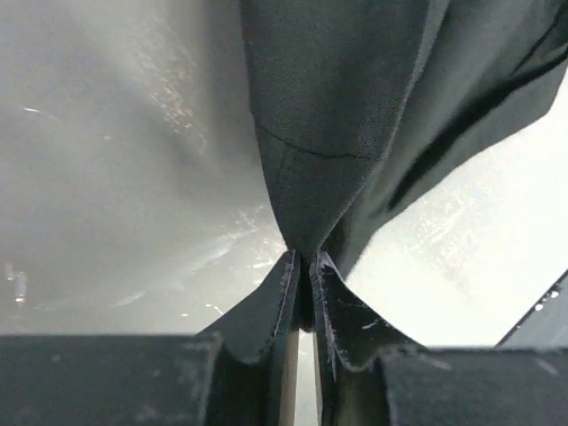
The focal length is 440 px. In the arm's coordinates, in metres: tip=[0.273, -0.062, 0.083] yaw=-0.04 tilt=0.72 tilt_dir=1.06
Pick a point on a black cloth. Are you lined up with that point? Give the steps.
Black cloth: at (363, 72)
Spot straight below the gripper: (252, 212)
Error right in the picture ≈ 0.030 m
Error up in the picture ≈ 0.063 m
Picture right, in the arm's axes = (cos(yaw), sin(yaw)) = (cos(-0.04), sin(-0.04)) = (0.999, -0.040)
Picture up, in the arm's axes = (-sin(yaw), cos(yaw)) = (0.040, 0.999)
Move = error right × picture right + error up × picture up = 0.030 × (0.999, -0.040) + 0.063 × (0.040, 0.999) = (0.032, 0.062) m
New position = tip + move = (0.273, -0.062) + (0.032, 0.062) = (0.305, 0.000) m
Length of the move = √(0.032² + 0.062²) = 0.070 m
Lined up (within 0.02 m)? 0.070 ≥ 0.02, so no
